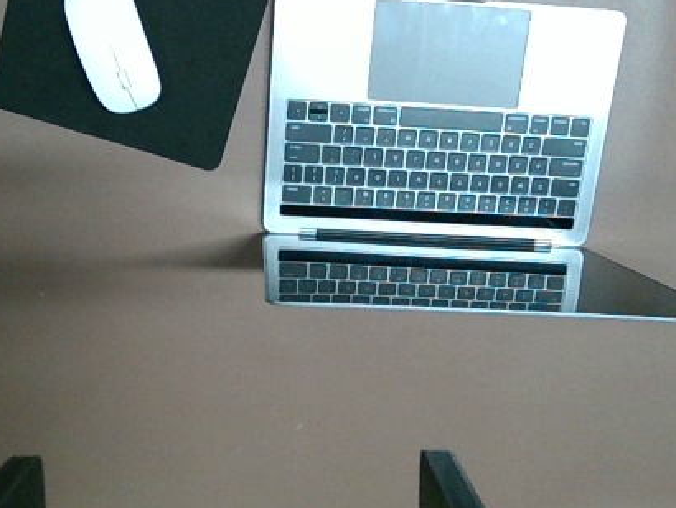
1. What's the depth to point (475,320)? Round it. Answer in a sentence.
Measured from the camera, point (475,320) is 64 cm away.
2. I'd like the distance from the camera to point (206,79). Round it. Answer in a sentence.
As far as I can tell, point (206,79) is 54 cm from the camera.
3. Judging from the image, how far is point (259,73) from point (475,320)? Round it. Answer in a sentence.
The distance from point (259,73) to point (475,320) is 31 cm.
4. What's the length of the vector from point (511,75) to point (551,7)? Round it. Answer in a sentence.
The real-world distance between point (511,75) and point (551,7) is approximately 6 cm.
